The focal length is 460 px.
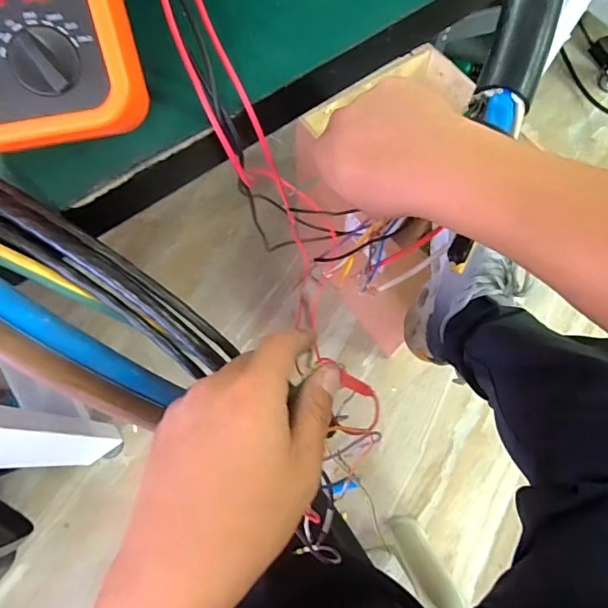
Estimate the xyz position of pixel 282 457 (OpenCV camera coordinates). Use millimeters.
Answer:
(-9, 66, 206)

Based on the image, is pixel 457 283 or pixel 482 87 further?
pixel 457 283

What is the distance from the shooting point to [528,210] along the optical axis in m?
0.211

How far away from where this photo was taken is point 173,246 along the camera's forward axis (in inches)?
46.81

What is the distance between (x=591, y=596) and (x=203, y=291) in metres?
1.028

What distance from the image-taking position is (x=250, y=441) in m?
0.196

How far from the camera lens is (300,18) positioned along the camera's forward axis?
11.93 inches

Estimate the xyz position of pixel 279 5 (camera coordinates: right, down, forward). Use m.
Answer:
(-0.016, -0.204, 0.305)

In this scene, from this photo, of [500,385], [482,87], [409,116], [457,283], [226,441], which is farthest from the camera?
[457,283]

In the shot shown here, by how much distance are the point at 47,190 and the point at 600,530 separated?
13.85 inches

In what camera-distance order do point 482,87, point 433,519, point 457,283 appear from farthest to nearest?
point 433,519 > point 457,283 > point 482,87

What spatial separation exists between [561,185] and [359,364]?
90.6cm

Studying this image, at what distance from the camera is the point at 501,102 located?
29.8cm

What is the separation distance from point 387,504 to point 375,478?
5.6cm

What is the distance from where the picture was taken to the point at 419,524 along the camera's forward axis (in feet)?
3.217

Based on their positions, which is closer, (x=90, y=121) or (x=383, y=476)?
(x=90, y=121)

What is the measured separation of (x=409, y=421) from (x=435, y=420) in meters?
0.058

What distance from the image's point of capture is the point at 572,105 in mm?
1319

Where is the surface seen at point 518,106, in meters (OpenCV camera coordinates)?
(0.144, -0.132, 0.297)

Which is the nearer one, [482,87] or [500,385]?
[482,87]

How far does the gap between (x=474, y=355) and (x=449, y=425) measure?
62.9 cm

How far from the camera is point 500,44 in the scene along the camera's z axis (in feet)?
0.991

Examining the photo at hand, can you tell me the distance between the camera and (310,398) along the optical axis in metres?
0.235
